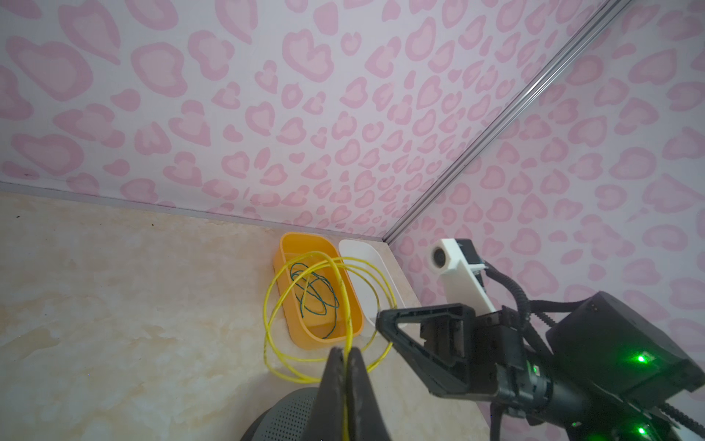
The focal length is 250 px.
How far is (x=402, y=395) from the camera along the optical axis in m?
0.552

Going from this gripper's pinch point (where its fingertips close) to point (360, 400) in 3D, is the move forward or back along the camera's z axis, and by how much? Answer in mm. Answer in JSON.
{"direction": "back", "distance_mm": 27}

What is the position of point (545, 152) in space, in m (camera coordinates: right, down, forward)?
(0.561, -0.176, 0.683)

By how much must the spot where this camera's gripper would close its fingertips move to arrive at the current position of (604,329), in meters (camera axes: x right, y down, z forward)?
(0.204, 0.028, 0.098)

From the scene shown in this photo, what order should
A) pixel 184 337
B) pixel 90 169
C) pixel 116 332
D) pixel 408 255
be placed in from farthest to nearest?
pixel 408 255
pixel 90 169
pixel 184 337
pixel 116 332

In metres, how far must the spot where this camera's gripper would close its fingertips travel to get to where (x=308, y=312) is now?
0.470

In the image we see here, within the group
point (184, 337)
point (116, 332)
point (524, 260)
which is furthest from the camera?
point (524, 260)

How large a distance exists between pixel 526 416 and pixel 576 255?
0.590 meters

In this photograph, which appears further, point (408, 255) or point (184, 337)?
point (408, 255)

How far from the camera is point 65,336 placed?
30.7cm

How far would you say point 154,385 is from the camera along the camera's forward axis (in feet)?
1.071

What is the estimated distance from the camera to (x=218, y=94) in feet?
1.390

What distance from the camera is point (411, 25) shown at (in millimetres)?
476

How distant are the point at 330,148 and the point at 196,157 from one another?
0.285 m

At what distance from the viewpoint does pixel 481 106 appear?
0.698 metres

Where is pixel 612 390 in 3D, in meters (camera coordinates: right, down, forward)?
(0.202, 0.119, 0.185)

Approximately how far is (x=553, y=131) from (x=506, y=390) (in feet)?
2.496

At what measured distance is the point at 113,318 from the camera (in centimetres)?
34.6

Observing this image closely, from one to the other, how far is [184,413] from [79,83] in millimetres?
447

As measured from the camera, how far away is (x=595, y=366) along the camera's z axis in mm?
191

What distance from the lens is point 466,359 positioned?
201mm

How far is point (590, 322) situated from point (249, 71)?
0.526m

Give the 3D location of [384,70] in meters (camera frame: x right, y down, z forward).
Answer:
(0.087, -0.294, 0.517)

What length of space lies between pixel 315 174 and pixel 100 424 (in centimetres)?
52.5

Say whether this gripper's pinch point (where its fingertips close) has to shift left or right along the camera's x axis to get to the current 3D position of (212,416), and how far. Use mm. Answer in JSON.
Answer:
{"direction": "left", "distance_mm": 179}

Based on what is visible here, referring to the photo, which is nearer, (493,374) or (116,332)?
(493,374)
